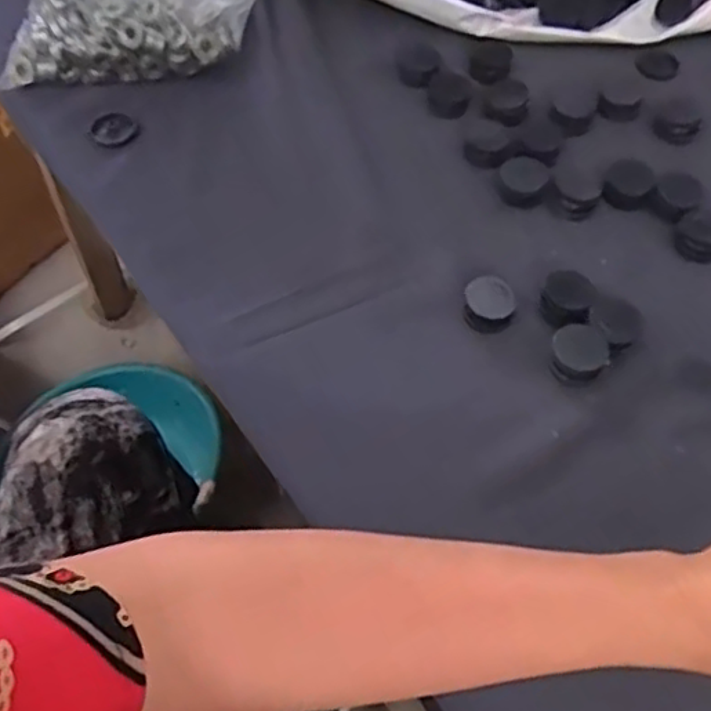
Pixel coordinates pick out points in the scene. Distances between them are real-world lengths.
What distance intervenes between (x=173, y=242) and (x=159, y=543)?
0.851 feet

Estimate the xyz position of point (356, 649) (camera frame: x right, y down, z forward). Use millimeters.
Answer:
(1, 120, 333)

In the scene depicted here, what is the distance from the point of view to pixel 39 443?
0.522 metres

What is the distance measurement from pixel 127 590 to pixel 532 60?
1.792 feet

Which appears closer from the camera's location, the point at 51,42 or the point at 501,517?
the point at 501,517

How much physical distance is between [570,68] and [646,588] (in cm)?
47.3

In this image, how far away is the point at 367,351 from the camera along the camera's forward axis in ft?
1.643

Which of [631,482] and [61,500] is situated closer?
[631,482]

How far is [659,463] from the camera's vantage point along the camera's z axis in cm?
46.4

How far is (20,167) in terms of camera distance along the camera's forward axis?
100.6 centimetres

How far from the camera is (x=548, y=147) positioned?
59.8 cm

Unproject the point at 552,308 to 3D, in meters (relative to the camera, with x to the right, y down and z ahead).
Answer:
(0.127, -0.030, 0.511)

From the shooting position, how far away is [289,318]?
0.512 m

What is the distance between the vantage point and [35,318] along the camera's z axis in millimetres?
1073

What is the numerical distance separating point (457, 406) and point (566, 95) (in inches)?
11.89

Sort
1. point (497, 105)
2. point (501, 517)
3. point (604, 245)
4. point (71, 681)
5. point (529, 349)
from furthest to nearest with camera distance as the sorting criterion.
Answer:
point (497, 105), point (604, 245), point (529, 349), point (501, 517), point (71, 681)

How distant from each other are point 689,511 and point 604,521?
51 mm

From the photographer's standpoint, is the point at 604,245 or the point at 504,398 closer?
the point at 504,398

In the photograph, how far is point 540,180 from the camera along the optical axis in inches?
22.91

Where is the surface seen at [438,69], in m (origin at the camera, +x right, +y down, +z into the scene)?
(0.068, -0.235, 0.647)

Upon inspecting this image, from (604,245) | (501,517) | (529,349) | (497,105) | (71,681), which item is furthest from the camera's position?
(497,105)

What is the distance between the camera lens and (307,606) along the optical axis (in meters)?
0.326

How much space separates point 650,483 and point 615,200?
21.5cm
